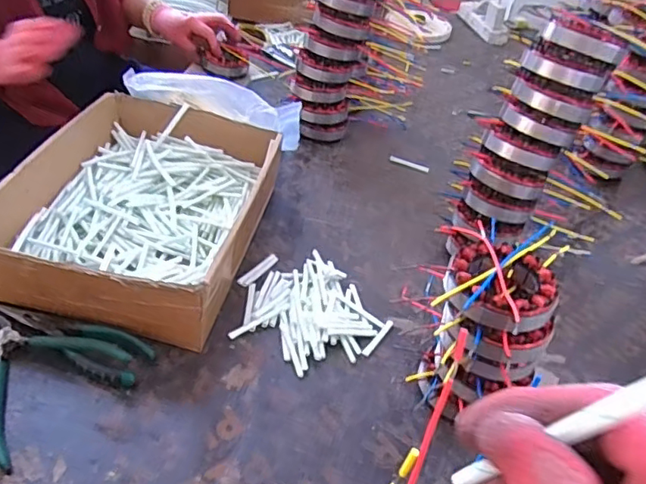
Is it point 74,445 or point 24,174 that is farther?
point 24,174

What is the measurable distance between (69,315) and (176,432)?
0.167 meters

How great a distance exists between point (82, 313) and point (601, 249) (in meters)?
0.657

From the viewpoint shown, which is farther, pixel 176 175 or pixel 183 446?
pixel 176 175

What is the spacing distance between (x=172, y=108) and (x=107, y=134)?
0.298 feet

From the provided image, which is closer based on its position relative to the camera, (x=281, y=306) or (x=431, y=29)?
(x=281, y=306)

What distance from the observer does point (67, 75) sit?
0.993 metres

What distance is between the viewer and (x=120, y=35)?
1073mm

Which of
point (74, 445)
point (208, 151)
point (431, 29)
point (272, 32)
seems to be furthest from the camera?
point (431, 29)

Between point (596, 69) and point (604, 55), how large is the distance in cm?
2.3

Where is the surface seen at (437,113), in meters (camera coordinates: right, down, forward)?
(0.207, -0.234, 1.019)

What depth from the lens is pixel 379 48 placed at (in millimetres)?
898

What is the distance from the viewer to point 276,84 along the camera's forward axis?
1038 mm

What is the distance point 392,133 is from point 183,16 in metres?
0.437

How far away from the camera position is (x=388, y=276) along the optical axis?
2.219ft

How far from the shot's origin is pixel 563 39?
1.911ft

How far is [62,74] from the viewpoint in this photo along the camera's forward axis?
0.980 metres

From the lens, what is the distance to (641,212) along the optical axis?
85.7cm

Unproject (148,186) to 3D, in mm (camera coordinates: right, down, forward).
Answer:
(-218, -69, 684)

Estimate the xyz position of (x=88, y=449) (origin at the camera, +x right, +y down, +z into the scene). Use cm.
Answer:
(-19.2, 17.0, 44.8)

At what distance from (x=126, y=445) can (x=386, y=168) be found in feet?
1.823

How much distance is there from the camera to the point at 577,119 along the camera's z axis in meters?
0.609

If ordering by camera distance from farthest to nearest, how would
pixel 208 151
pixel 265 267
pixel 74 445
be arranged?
1. pixel 208 151
2. pixel 265 267
3. pixel 74 445
